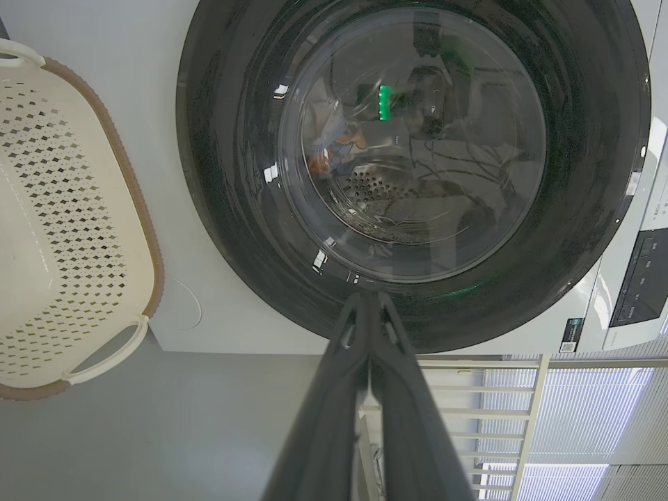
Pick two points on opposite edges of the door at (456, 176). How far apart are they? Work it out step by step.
Physical span ~ 43.3 cm
Opposite edges: (185, 176), (629, 176)
Span in pixels = 629 - 185 = 444 px
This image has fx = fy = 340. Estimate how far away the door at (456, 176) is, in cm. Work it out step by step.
Distance from the camera = focal length * physical span / span in pixels = 340 * 43.3 / 444 = 33.2 cm
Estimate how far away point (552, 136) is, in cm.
32.7
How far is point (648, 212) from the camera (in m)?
0.35
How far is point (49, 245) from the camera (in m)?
0.39
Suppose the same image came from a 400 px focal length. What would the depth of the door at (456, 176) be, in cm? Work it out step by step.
Distance from the camera = focal length * physical span / span in pixels = 400 * 43.3 / 444 = 39.0 cm
